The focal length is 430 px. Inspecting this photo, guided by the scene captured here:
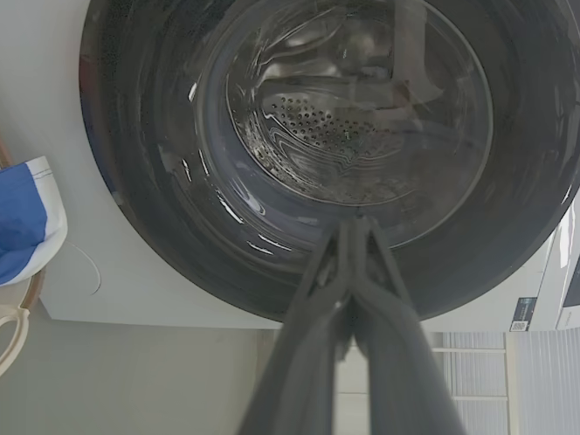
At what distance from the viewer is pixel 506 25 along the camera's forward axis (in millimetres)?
331

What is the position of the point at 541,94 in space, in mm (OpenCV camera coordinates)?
(224, -111, 350)

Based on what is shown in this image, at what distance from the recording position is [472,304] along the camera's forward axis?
53.8 centimetres

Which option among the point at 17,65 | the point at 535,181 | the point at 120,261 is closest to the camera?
the point at 535,181

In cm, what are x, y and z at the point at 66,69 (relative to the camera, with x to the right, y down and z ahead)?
(-21.9, -14.8, 46.1)

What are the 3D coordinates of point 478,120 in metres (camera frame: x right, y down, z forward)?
(0.186, -0.097, 0.402)

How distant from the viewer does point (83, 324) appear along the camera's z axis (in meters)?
0.820

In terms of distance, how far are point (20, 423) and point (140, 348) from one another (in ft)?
1.018

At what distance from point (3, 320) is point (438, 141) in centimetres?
48.0

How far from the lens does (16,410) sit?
2.237 ft

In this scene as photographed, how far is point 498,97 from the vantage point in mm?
377

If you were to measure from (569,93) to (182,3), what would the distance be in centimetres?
34.7

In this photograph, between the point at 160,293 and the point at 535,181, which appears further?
the point at 160,293

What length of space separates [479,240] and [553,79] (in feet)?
0.607

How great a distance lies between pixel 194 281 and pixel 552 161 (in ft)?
1.361

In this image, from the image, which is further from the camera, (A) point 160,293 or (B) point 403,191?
(A) point 160,293

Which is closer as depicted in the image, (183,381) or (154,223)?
(154,223)

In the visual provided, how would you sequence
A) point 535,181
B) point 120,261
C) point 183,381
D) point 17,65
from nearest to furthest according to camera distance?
point 535,181 < point 17,65 < point 120,261 < point 183,381

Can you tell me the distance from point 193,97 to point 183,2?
0.097 meters

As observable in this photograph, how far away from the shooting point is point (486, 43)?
353mm

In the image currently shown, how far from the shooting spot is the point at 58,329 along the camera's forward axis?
76.4cm

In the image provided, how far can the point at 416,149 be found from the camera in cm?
45.5

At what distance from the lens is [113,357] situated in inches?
35.55
